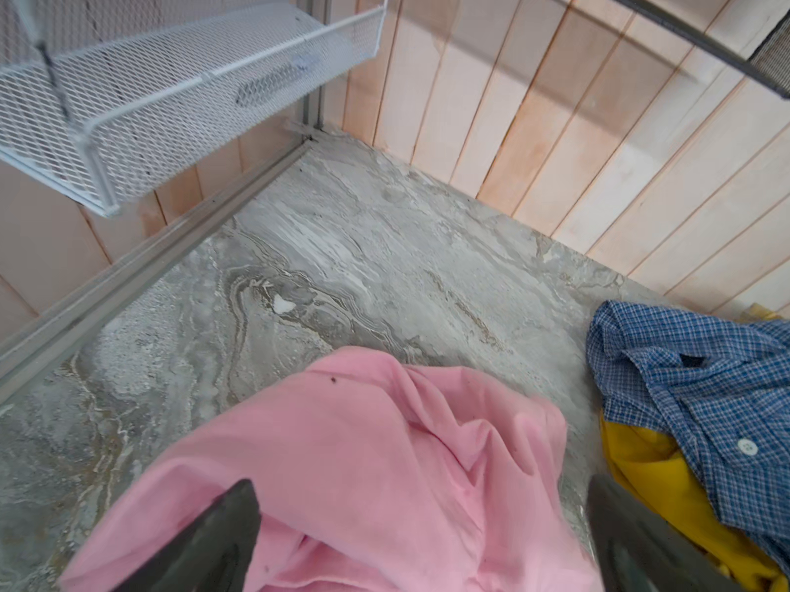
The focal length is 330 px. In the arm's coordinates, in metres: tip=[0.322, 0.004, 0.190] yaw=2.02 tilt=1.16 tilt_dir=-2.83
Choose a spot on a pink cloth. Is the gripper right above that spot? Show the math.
Pink cloth: at (403, 465)
Where the gripper would land: (365, 535)
Gap right in the picture ≈ 0.020 m
Gap up in the picture ≈ 0.034 m
Picture right, in the arm's axes = (cos(yaw), sin(yaw)) = (cos(2.02), sin(2.02)) = (-0.434, 0.901)
Picture up, in the arm's axes = (-sin(yaw), cos(yaw)) = (-0.901, -0.434)
Move = gap right * picture right + gap up * picture up = 0.020 * (-0.434, 0.901) + 0.034 * (-0.901, -0.434) = (-0.039, 0.003) m
Target = tip + move = (0.322, 0.004) + (-0.039, 0.003) = (0.283, 0.007) m
Distance to move = sqrt((-0.039)^2 + 0.003^2) = 0.039 m
Lined up (within 0.02 m)? 0.039 >= 0.02, so no
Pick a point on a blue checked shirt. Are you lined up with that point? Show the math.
Blue checked shirt: at (778, 399)
Where the gripper would land: (365, 535)
Gap right in the picture ≈ 0.355 m
Gap up in the picture ≈ 0.099 m
Picture right, in the arm's axes = (cos(yaw), sin(yaw)) = (cos(2.02), sin(2.02)) = (-0.434, 0.901)
Picture up, in the arm's axes = (-sin(yaw), cos(yaw)) = (-0.901, -0.434)
Move = gap right * picture right + gap up * picture up = 0.355 * (-0.434, 0.901) + 0.099 * (-0.901, -0.434) = (-0.243, 0.277) m
Target = tip + move = (0.322, 0.004) + (-0.243, 0.277) = (0.079, 0.281) m
Distance to move = sqrt((-0.243)^2 + 0.277^2) = 0.368 m
Lined up (within 0.02 m)? 0.368 >= 0.02, so no
